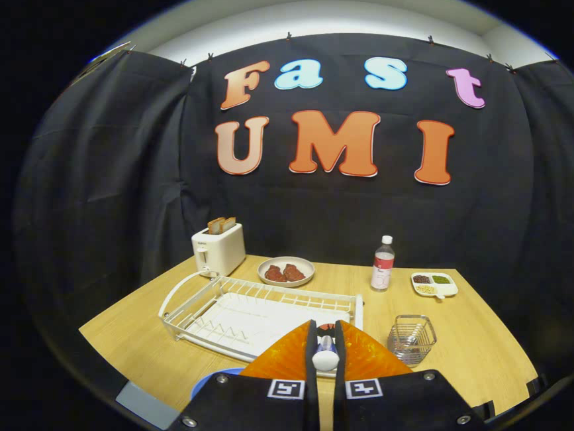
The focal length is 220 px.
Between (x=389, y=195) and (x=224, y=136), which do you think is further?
(x=224, y=136)

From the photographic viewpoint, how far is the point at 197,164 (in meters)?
0.980

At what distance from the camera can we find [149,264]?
0.877 metres

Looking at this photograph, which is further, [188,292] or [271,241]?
[271,241]

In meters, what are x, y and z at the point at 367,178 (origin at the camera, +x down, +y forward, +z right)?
(-0.162, 0.756, 0.294)

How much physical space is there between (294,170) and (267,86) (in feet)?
1.622

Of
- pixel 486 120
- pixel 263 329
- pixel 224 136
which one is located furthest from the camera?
pixel 224 136

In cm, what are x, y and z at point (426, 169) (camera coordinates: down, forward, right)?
(-21.2, 67.3, 50.5)

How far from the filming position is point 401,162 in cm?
70.2

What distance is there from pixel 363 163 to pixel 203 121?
0.808 metres

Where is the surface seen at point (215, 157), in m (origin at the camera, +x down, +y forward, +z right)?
(-0.317, 0.965, -0.347)

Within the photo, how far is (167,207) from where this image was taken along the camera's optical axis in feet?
3.107

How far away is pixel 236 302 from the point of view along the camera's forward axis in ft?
1.695

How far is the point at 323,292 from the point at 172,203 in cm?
84.5

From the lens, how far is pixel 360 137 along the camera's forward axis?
736 millimetres

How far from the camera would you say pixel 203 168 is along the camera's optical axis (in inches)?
39.03

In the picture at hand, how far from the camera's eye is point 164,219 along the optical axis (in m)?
0.932

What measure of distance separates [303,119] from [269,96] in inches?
8.80

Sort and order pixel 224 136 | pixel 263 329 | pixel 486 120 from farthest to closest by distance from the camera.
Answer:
1. pixel 224 136
2. pixel 486 120
3. pixel 263 329

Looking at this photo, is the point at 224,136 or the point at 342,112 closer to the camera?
the point at 342,112

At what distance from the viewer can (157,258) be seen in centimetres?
89.8

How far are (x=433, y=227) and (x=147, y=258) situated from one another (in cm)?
126.9

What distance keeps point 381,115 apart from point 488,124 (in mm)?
491
